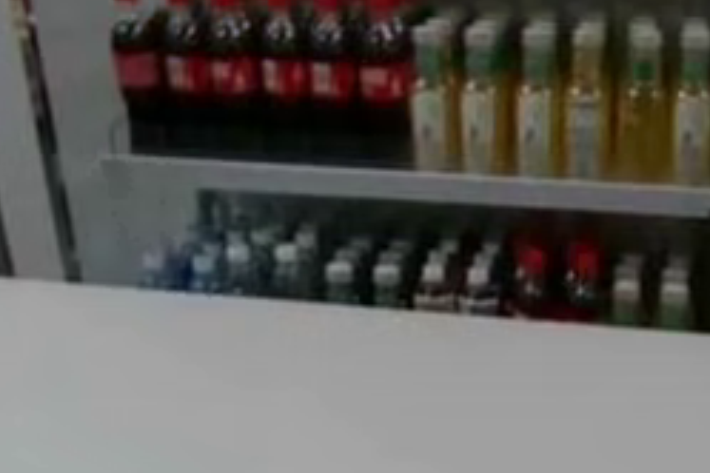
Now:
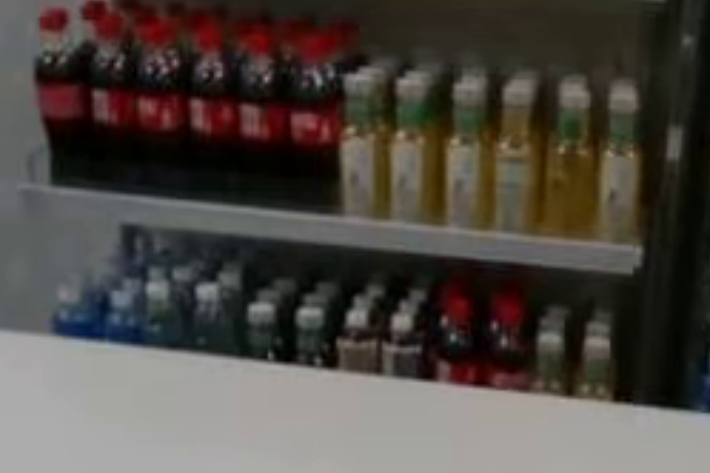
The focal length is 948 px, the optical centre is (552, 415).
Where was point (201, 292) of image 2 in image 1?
[279, 253]
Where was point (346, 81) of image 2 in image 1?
[414, 34]
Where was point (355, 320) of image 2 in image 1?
[430, 275]
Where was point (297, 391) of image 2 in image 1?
[394, 333]
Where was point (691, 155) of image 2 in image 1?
out of view
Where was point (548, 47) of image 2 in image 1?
out of view
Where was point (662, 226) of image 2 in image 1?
out of view
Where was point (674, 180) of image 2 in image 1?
out of view
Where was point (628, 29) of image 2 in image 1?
out of view
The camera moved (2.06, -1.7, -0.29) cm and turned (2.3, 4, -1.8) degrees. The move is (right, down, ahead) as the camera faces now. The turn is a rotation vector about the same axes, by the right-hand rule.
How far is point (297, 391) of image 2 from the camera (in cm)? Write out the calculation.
Match in image 1: (394, 333)
Lens distortion: small
Corrected for the turn = (394, 333) rotated by (-2.3, -4, 1.8) degrees = (328, 364)
Parallax in x = 328 - 297 = 31 px
Pixels from centre = 328 - 552 = -224 px
Depth = (focal length * move right - pixels from centre * move ahead) / parallax = (948 * 2.06 - (-224) * (-0.29)) / 31 = (1952.88 - 64.96) / 31 = 1887.92 / 31 = 60.9 cm
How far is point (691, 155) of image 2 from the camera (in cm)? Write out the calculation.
Match in image 1: out of view, so can't triangulate
Estimated depth: about 117.1 cm
